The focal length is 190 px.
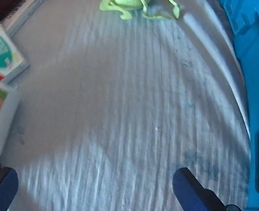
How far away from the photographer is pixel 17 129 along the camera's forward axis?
0.562ft

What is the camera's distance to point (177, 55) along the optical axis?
206 millimetres

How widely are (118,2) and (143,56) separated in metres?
0.07

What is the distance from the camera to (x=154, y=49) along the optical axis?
8.15 inches

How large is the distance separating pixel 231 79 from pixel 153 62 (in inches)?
3.59

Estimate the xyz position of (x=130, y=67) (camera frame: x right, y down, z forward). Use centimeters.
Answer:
(0.1, -4.0, 19.9)

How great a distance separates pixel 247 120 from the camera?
0.18 meters

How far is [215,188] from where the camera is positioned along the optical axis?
0.16 m

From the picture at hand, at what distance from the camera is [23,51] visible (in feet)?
0.65

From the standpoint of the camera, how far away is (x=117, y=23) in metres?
0.22

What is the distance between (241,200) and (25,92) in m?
0.26

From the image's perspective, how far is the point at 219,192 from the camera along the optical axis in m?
0.16

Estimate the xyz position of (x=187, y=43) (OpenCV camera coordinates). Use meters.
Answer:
(0.070, -0.073, 0.213)
